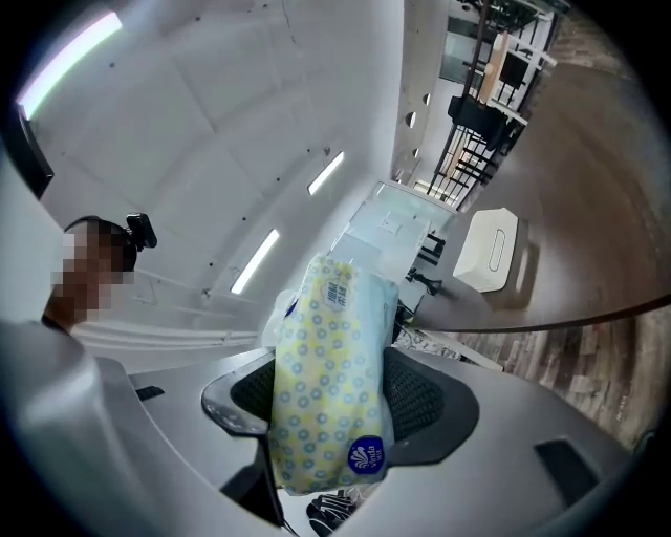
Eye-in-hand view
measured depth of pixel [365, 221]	361 cm.
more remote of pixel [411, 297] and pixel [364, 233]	Pixel [364, 233].
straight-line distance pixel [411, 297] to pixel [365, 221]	197 cm.
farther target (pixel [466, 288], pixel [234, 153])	Pixel [234, 153].
